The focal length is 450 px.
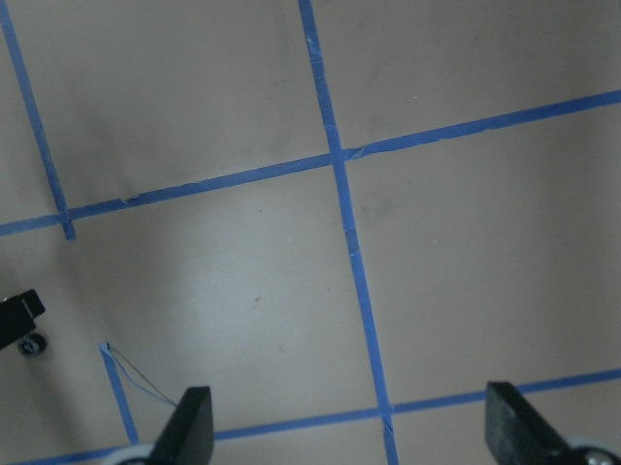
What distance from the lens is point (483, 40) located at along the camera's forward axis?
13.83 inches

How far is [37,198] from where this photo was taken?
0.40 metres

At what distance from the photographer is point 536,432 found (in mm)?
114

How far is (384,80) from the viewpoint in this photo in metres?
0.36

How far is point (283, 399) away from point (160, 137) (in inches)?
10.40

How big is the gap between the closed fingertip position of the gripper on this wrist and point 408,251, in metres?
0.24

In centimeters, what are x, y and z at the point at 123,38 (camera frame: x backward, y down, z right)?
(-36.4, -15.6, -15.7)

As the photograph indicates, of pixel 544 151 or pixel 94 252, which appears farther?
pixel 94 252

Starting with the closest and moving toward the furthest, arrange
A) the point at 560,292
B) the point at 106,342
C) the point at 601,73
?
the point at 601,73
the point at 560,292
the point at 106,342

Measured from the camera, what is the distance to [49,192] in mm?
394

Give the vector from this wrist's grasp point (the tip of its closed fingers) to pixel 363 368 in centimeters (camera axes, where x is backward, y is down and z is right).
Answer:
(-25.5, 6.9, 3.3)

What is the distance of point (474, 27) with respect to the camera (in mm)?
350

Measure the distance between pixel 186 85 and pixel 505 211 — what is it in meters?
0.29

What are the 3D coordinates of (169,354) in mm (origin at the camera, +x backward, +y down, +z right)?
(-421, 117, -138)

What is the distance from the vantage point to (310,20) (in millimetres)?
355

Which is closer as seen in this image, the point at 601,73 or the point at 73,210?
the point at 601,73

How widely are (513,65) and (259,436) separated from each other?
401mm

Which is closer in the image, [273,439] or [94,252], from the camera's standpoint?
[94,252]

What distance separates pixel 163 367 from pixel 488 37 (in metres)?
0.40

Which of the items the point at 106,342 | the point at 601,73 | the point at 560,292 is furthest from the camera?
the point at 106,342

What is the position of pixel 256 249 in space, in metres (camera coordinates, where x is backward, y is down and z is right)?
(-0.396, 0.018, -0.053)

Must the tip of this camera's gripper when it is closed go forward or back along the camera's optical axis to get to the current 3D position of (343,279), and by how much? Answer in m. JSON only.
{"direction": "forward", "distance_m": 0.238}

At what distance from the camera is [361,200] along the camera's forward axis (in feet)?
1.25

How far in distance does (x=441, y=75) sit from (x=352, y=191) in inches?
4.60

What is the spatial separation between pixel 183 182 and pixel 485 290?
279 millimetres

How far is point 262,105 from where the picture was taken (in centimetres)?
37.0

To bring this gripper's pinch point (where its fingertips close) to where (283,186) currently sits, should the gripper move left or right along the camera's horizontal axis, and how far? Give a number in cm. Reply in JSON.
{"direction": "left", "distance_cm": 3.9}
